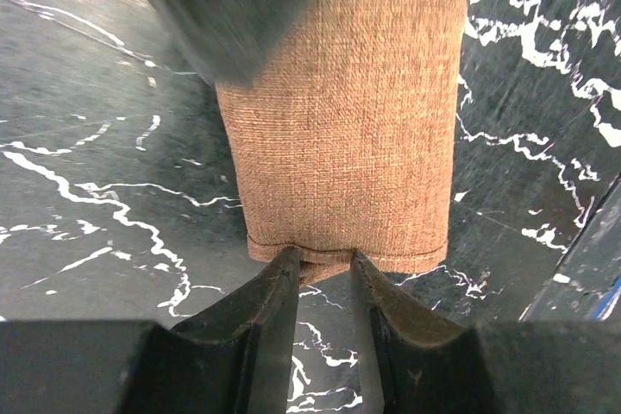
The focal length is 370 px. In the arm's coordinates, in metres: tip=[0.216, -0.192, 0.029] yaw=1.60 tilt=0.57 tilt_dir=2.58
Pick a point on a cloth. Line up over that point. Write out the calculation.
Cloth: pixel (339, 124)
Going straight down, the gripper lands at: (311, 238)
Error right in the image ≈ -0.004 m
Error up in the image ≈ 0.057 m
Image right, in the arm's axes = (cos(yaw), sin(yaw)) = (cos(1.60), sin(1.60)) = (-0.029, 1.000)
Image up, in the arm's axes = (-sin(yaw), cos(yaw)) = (-1.000, -0.029)
Move = error right × image right + error up × image up = -0.004 × (-0.029, 1.000) + 0.057 × (-1.000, -0.029) = (-0.057, -0.006) m
Goal = tip + move = (0.216, -0.192) + (-0.057, -0.006) = (0.159, -0.198) m
Distance to move = √((-0.057)² + (-0.006)²) = 0.057 m
Lined up to begin with (within 0.02 m)? 0.057 ≥ 0.02, so no
